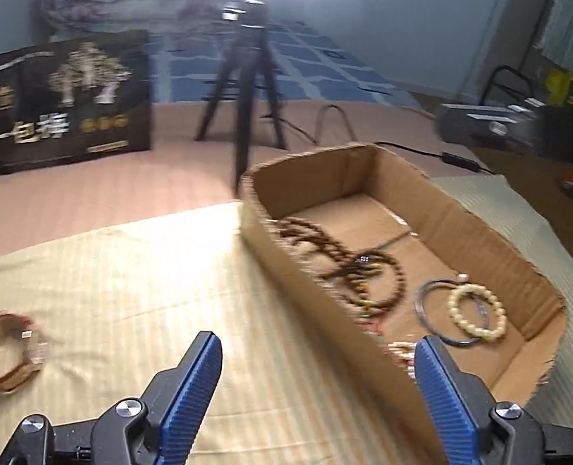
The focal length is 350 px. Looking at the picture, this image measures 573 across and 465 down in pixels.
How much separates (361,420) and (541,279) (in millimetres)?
197

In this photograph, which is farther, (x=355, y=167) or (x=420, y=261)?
(x=355, y=167)

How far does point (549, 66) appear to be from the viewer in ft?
5.12

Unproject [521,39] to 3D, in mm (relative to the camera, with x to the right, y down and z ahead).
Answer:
(1544, -1344, 1734)

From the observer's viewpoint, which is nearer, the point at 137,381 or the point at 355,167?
the point at 137,381

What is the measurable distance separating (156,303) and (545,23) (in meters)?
2.15

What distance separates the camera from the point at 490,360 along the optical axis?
0.802ft

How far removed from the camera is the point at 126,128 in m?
0.37

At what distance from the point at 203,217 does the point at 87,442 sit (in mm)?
274

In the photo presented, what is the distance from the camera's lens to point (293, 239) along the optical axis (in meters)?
0.29

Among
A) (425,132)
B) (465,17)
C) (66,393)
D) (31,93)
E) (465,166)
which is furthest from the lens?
(465,17)

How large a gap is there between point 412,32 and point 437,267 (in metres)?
1.83

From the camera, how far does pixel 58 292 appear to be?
0.791 feet

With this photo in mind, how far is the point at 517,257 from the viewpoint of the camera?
0.869ft

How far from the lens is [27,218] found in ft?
0.97

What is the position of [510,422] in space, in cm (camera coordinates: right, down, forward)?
(5.2, 4.4, 6.1)

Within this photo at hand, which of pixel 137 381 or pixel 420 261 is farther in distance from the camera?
pixel 420 261

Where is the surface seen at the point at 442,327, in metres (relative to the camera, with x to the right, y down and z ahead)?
(0.129, 0.078, 0.266)

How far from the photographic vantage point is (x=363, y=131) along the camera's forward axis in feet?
1.73

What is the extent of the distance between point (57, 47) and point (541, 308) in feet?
1.81

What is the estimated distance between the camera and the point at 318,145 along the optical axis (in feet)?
1.56

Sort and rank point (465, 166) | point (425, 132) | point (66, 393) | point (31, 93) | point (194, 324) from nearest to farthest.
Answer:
point (66, 393)
point (194, 324)
point (31, 93)
point (465, 166)
point (425, 132)

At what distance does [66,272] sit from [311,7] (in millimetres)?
1651
